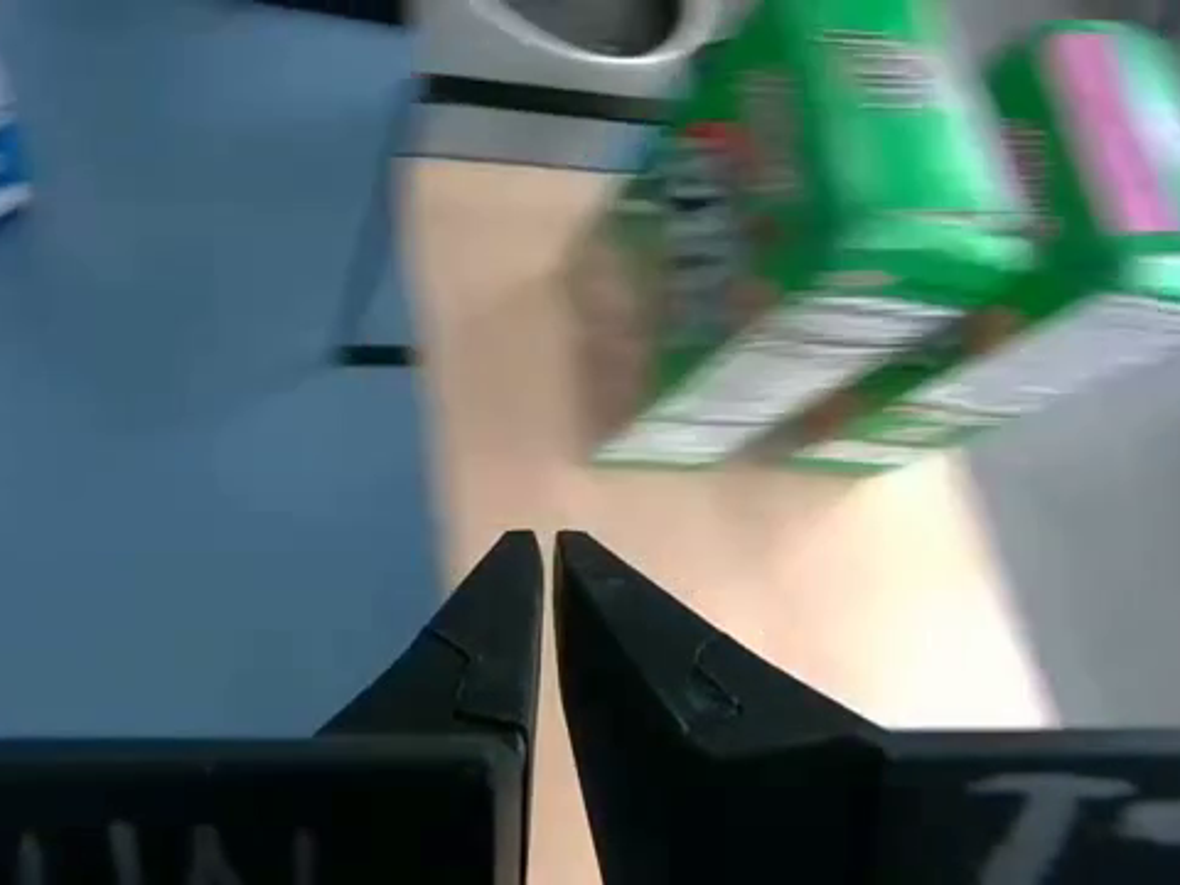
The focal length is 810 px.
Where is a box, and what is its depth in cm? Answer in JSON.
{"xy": [814, 224], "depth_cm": 15.6}
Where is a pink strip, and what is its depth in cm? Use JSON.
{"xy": [1119, 173], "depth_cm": 17.0}
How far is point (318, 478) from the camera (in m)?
0.369
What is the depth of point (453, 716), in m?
0.061
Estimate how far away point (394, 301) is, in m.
0.416
